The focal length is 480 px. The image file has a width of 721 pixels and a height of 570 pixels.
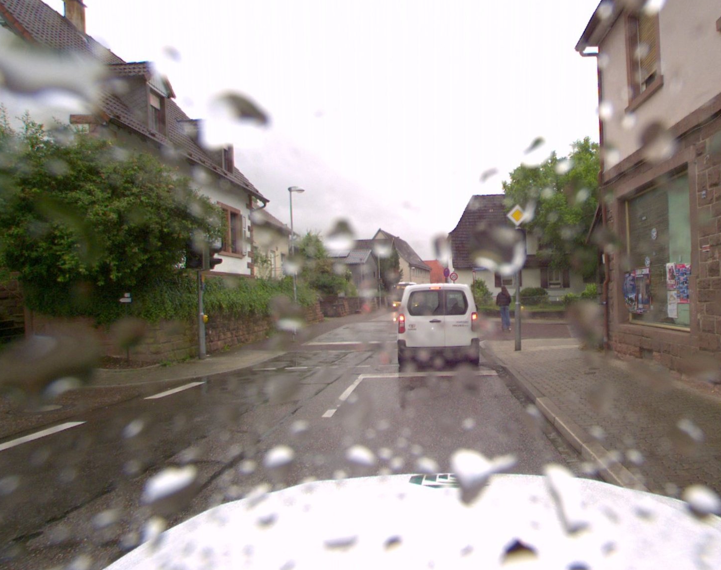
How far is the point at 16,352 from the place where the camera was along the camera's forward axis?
41.4 feet

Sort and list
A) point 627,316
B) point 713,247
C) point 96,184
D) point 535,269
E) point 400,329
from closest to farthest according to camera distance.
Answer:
point 713,247 < point 627,316 < point 400,329 < point 96,184 < point 535,269

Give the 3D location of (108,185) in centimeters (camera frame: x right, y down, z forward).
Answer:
(-522, -209, 1139)

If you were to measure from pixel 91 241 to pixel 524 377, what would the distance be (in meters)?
8.88

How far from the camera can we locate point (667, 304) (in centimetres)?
708

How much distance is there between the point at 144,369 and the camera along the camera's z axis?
11.6m

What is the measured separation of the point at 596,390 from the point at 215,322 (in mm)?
11538

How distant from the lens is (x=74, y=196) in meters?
10.8

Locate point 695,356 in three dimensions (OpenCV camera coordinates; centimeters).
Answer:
(463, 97, 592)

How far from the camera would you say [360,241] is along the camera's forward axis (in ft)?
231

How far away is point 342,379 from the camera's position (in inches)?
356

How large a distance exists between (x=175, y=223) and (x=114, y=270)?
153cm

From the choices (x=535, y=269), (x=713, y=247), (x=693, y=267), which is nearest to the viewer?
(x=713, y=247)

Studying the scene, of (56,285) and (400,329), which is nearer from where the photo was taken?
(400,329)

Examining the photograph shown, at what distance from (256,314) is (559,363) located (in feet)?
39.5

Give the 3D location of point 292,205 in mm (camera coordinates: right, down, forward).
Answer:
(-2843, -3546, 22710)

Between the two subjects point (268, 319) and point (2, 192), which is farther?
point (268, 319)

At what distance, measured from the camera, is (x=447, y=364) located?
9950 millimetres

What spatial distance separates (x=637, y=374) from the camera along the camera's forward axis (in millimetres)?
6908

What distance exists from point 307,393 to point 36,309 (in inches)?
318

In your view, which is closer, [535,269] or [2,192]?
[2,192]

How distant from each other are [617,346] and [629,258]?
172 centimetres

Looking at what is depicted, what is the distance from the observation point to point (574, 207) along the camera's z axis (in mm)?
29024
